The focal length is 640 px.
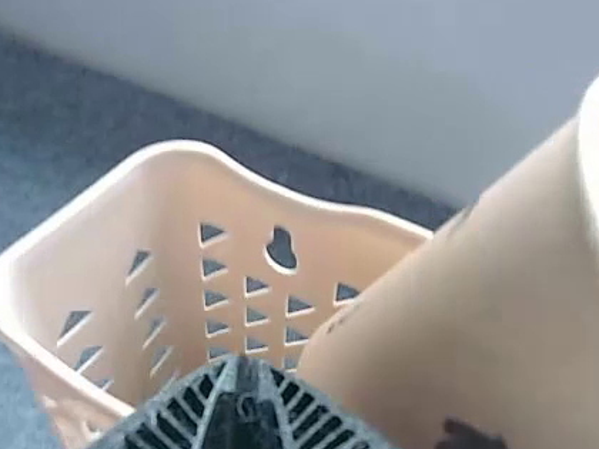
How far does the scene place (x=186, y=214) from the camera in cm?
18.8

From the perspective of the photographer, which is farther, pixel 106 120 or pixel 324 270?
pixel 106 120

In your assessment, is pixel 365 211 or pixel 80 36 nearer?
pixel 365 211

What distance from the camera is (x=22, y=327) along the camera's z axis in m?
0.14

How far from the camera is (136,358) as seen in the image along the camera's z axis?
0.679ft

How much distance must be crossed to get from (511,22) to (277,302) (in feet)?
0.71

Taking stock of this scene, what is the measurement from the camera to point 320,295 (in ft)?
0.63

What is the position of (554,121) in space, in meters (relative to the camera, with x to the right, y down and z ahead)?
(0.137, -0.055, 0.351)

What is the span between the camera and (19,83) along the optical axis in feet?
1.59

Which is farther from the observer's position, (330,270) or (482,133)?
(482,133)

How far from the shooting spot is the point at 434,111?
0.39 meters

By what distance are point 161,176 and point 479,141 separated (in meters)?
0.25

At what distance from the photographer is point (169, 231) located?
19.1 centimetres

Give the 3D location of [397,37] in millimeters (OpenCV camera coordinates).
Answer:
(55, -106, 372)

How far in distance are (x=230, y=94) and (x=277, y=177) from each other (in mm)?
85

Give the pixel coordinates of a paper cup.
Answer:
(559, 325)

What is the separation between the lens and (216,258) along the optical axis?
200 millimetres

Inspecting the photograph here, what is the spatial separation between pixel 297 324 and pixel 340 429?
105 millimetres
